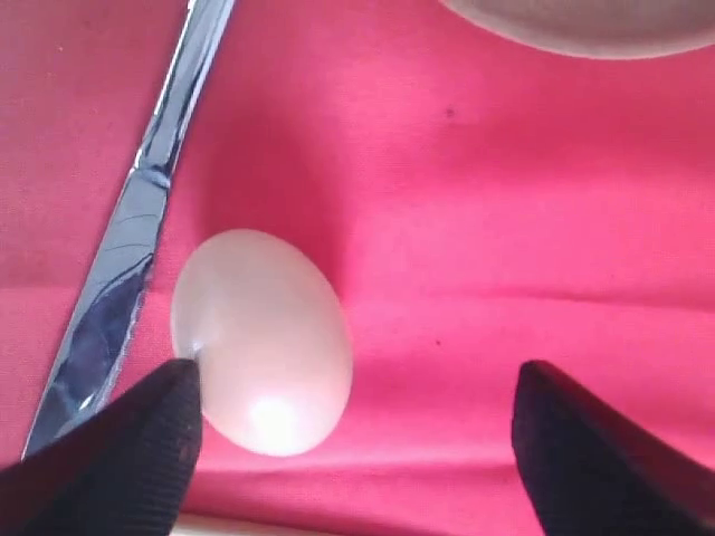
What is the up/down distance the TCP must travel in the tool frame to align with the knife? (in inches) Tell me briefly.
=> That's 0.9 inches up, gripper frame.
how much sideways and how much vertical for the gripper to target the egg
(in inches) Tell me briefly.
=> Move 0.9 inches left and 0.3 inches up.
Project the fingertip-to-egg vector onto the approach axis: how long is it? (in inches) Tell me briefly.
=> Roughly 0.4 inches ahead of the tips.
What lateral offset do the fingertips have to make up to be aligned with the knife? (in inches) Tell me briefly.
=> Maybe 2.4 inches left.
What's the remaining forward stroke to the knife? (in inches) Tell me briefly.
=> The knife is 1.7 inches ahead.
